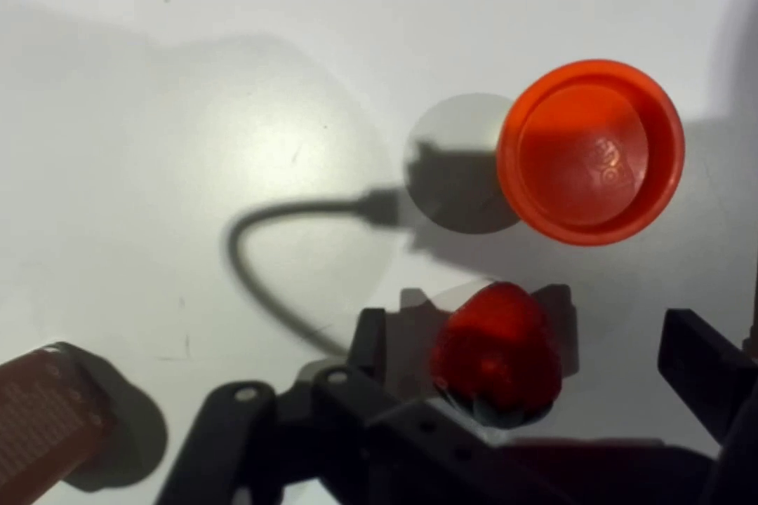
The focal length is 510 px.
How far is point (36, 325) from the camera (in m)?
0.20
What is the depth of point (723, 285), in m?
0.20
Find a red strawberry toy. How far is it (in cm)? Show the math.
Pixel: (497, 350)
Edge pixels: (453, 313), (550, 409)
Size in the image = √((550 - 453)² + (409 - 313)²) = 136 px
Real size ≈ 4.5 cm
Distance = focal length × real size / size in the image = 510 × 4.5 / 136 = 16.9 cm
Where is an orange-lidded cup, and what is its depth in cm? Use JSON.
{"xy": [590, 154], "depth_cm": 14.6}
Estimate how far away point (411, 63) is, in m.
0.19
